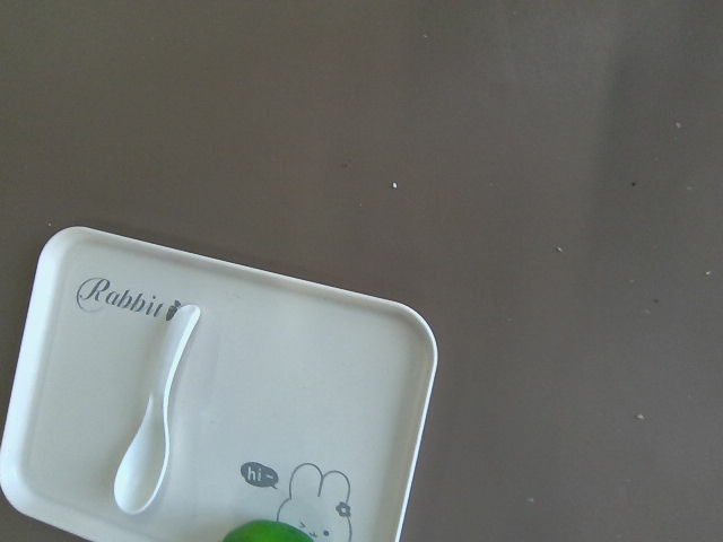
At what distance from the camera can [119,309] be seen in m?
0.394

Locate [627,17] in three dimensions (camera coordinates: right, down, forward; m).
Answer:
(0.167, -0.159, 0.329)

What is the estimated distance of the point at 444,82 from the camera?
351mm

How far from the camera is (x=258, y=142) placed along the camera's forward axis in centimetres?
37.7

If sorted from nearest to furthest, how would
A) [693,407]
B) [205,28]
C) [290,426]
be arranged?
[693,407]
[290,426]
[205,28]

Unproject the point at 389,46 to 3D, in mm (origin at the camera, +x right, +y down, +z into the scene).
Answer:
(18, -153, 360)

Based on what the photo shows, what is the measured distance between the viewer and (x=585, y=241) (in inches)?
12.97

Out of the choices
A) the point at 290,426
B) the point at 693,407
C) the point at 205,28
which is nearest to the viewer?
the point at 693,407

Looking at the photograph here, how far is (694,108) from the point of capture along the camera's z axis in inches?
12.56

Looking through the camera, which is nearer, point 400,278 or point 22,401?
point 400,278

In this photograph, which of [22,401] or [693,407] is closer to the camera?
[693,407]

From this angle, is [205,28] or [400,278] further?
[205,28]

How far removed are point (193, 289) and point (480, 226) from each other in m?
0.209

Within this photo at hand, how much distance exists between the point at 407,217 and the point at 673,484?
23.2cm

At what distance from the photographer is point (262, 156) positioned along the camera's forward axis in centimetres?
37.6

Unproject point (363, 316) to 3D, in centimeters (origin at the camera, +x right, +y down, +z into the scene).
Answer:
(0.0, 3.2, 35.4)

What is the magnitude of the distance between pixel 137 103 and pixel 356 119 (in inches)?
6.81

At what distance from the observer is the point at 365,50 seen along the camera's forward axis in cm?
36.3

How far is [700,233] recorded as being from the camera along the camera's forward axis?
31.6 cm

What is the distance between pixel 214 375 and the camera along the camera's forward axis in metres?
0.376

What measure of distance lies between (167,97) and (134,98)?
28mm

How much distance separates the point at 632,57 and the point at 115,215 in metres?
0.377
